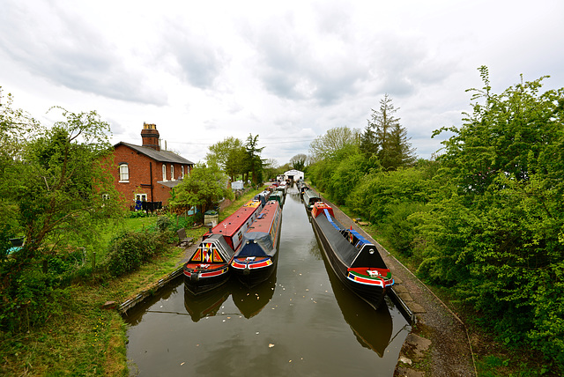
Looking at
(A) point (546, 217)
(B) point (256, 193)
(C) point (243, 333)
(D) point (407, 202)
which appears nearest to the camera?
(A) point (546, 217)

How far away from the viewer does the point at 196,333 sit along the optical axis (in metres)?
7.76

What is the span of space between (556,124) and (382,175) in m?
14.4

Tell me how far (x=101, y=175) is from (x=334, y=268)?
33.7ft

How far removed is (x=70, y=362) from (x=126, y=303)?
3.08 meters

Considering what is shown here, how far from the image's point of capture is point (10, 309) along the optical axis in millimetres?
5465

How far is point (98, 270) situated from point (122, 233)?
5.38 feet

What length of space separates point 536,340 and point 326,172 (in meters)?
33.3

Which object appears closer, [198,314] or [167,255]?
[198,314]

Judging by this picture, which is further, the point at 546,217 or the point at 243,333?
the point at 243,333

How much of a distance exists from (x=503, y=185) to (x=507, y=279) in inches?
103

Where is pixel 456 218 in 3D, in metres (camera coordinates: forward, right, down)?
(6.88, 4.93, 0.84)

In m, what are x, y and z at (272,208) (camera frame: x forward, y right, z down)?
(21.20, -0.81, 1.73)

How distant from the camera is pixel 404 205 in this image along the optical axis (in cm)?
1463

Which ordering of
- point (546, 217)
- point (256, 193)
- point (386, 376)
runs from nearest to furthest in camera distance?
point (546, 217) < point (386, 376) < point (256, 193)

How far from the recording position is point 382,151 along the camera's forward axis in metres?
28.9

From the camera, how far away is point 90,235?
21.8ft

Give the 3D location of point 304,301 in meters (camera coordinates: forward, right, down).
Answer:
(9.78, 0.91, 4.56)

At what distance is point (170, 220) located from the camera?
48.9 ft

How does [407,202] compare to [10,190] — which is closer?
[10,190]

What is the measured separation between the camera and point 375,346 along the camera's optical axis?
7.34 meters

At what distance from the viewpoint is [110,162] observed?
7.66m

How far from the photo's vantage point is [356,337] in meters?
7.74
